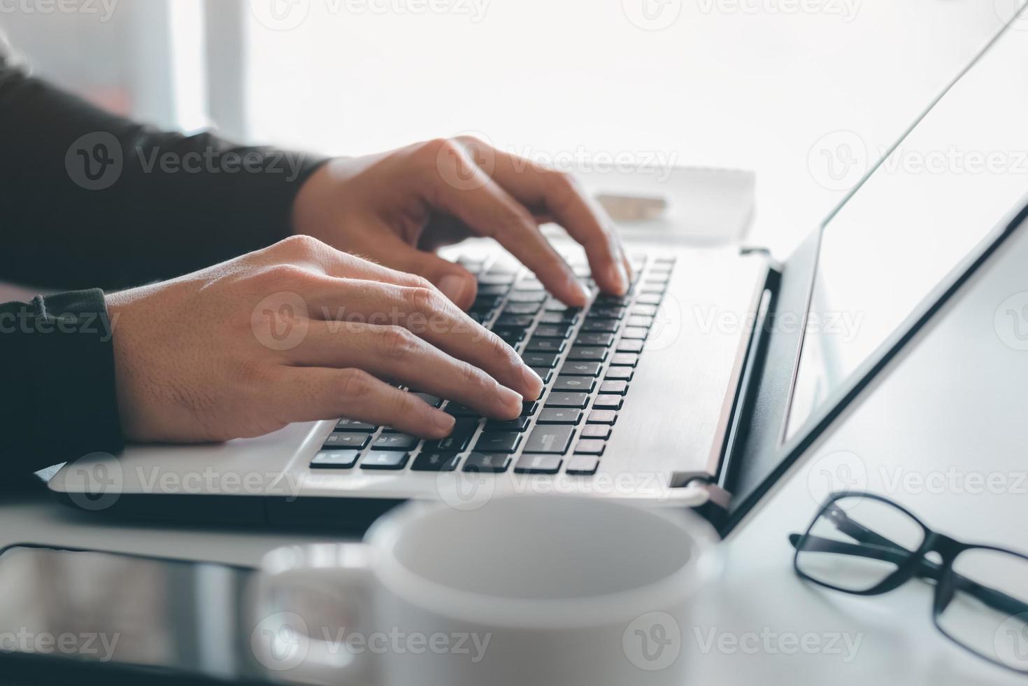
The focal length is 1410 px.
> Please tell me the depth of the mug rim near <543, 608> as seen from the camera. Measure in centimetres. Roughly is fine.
Around 36 cm.
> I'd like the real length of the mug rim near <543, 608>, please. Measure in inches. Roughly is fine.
Around 3 in.
